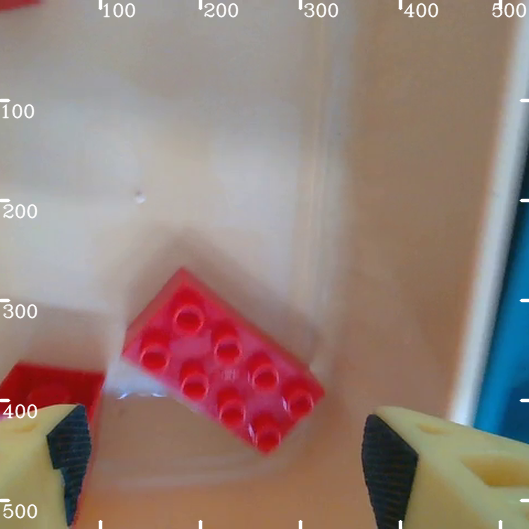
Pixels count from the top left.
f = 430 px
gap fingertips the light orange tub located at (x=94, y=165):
90 mm
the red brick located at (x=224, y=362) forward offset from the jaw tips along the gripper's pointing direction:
39 mm
